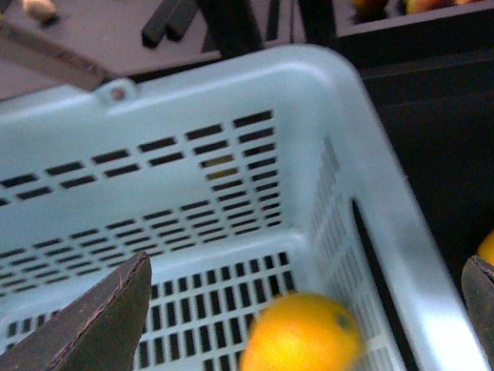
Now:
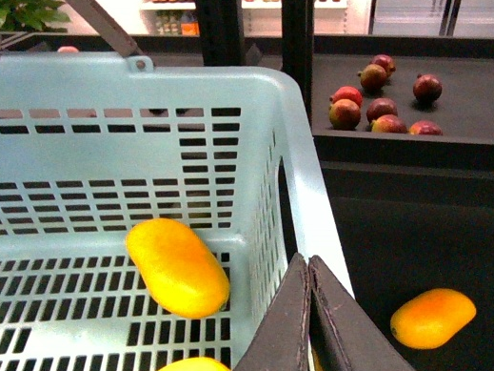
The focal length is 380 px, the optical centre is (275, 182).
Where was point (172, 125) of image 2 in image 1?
[186, 151]
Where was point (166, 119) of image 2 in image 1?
[175, 147]
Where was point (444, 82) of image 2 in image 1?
out of view
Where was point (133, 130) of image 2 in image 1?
[137, 168]
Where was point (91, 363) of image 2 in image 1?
out of view
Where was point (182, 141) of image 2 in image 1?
[203, 164]
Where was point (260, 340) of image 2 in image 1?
on the gripper
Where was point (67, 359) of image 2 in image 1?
out of view
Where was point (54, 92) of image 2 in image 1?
[22, 156]
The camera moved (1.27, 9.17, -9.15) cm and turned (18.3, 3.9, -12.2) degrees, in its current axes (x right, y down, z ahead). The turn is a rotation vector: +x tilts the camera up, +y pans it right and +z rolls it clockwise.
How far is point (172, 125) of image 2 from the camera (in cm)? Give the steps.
Match in image 1: (186, 151)
Lens distortion: small
Corrected for the turn = (186, 151) rotated by (-18.3, -3.9, 12.2) degrees = (152, 252)
Disparity in y = 252 - 125 = 127 px
Pixels from centre = 252 - 182 = 70 px
Depth = (focal length * move down - pixels from centre * move ahead) / disparity = (380 * 9.17 - 70 * (-9.15)) / 127 = (3484.6 - (-640.5)) / 127 = 4125.1 / 127 = 32.5 cm
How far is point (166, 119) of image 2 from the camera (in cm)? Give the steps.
Match in image 1: (175, 147)
Lens distortion: small
Corrected for the turn = (175, 147) rotated by (-18.3, -3.9, 12.2) degrees = (142, 245)
Disparity in y = 245 - 119 = 126 px
Pixels from centre = 245 - 182 = 63 px
Depth = (focal length * move down - pixels from centre * move ahead) / disparity = (380 * 9.17 - 63 * (-9.15)) / 126 = (3484.6 - (-576.45)) / 126 = 4061.05 / 126 = 32.2 cm
